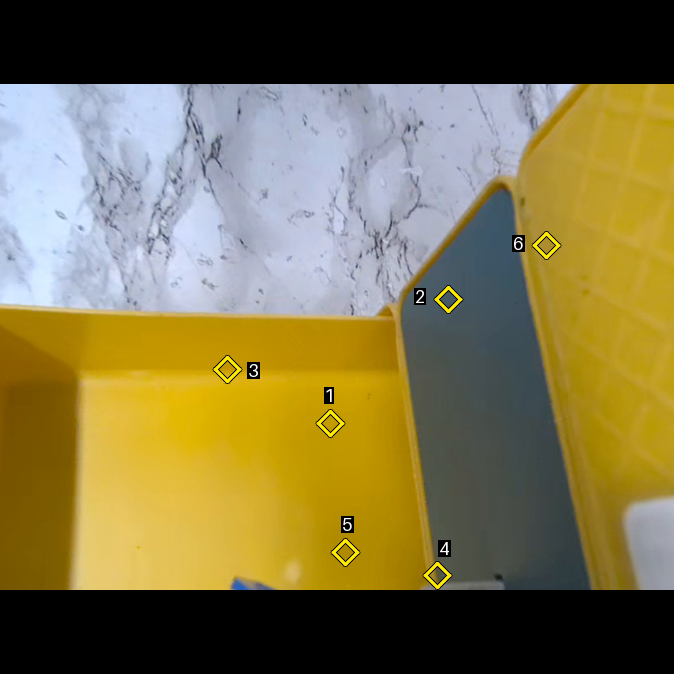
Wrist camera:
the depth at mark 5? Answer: 23.8cm
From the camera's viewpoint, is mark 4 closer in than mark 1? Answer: yes
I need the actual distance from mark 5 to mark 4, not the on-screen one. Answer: 7.4cm
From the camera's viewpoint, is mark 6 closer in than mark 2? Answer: yes
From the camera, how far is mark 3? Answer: 24.5cm
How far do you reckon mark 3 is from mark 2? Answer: 11.5cm
